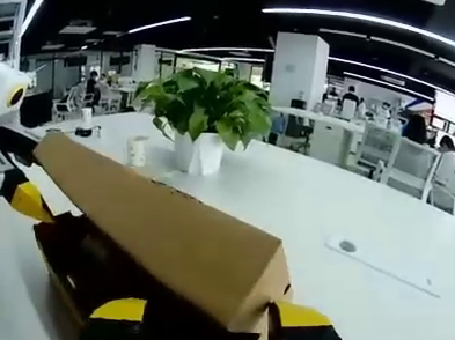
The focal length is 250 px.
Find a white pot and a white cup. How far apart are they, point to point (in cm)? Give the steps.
White pot: at (197, 157), depth ≈ 67.7 cm
White cup: at (136, 143), depth ≈ 70.2 cm
Offset across the image ≈ 19.3 cm
Depth offset = 70.2 - 67.7 = 2.5 cm
Distance = √(offset across the image² + depth offset²) = √(19.3² + 2.5²) = 19.5 cm
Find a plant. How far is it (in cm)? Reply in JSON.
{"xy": [200, 102], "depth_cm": 58.8}
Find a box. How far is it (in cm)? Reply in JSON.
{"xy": [207, 271], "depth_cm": 9.6}
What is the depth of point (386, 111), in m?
4.802
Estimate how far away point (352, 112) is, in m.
4.303
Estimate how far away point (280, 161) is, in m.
0.919
